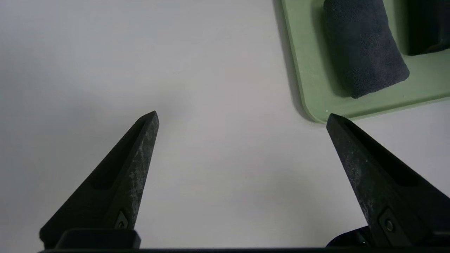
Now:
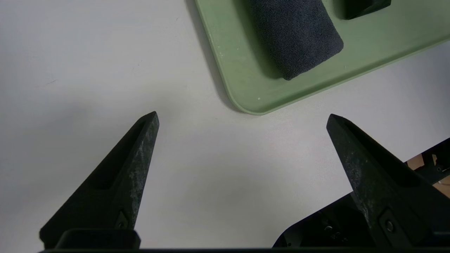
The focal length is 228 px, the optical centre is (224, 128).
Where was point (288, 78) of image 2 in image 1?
[356, 96]
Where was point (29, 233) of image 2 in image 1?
hidden
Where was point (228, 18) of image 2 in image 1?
[309, 43]
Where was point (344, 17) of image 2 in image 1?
[407, 53]
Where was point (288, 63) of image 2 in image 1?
[359, 83]
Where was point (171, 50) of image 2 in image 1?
[261, 61]
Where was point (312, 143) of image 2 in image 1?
hidden
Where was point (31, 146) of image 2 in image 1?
hidden
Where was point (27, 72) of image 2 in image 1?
[157, 63]
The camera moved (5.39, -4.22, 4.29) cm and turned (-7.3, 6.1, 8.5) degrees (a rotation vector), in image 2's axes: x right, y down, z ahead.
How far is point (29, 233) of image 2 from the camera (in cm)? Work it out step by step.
Match in image 1: hidden, so can't triangulate
Depth by eye: about 19.8 cm
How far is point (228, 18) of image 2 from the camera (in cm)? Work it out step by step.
Match in image 1: (309, 43)
Lens distortion: small
Without the rotation = (309, 43) rotated by (7.3, -6.1, -8.5) degrees = (271, 1)
Parallax in x = 271 - 228 = 43 px
Pixels from centre = 271 - 224 = 47 px
Depth = (focal length * move right - pixels from centre * move ahead) / parallax = (228 * 5.39 - 47 * 4.29) / 43 = (1228.92 - 201.63) / 43 = 1027.29 / 43 = 23.9 cm
